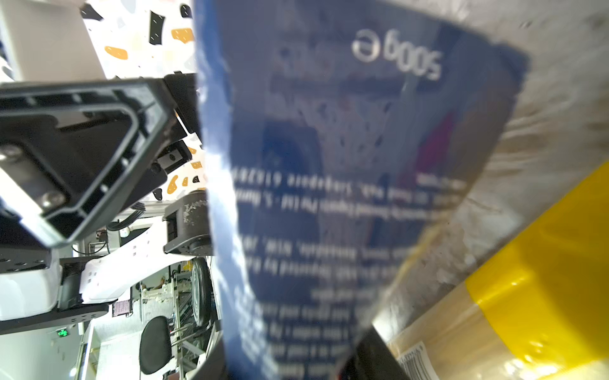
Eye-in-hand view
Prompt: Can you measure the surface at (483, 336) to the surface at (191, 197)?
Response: 33.1 cm.

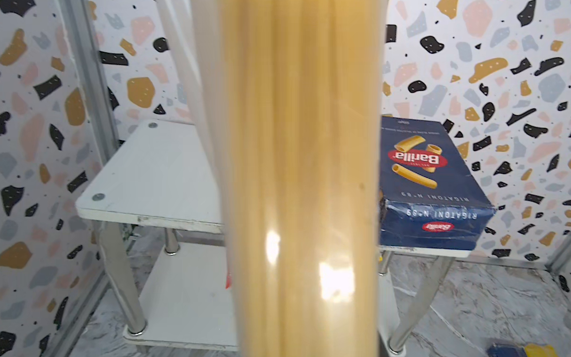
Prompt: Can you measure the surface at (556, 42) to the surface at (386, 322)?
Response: 60.5 cm.

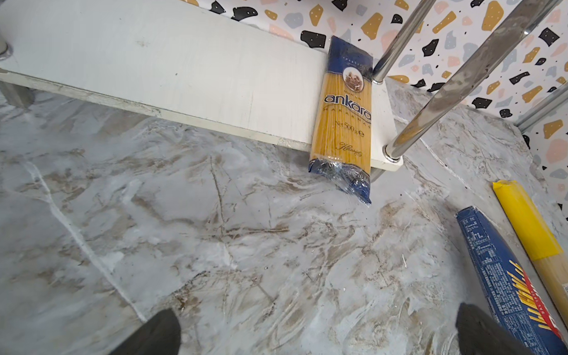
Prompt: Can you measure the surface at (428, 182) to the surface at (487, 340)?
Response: 47.1 cm.

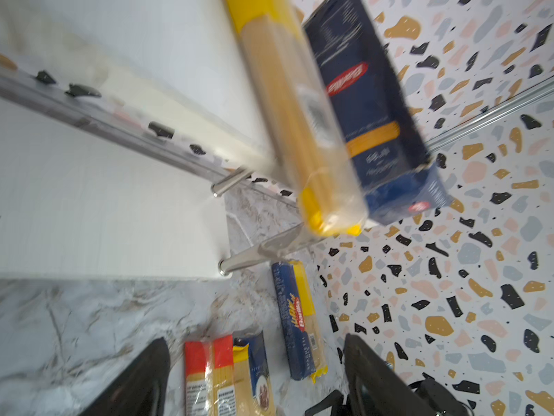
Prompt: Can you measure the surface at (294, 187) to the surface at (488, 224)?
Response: 81.5 cm.

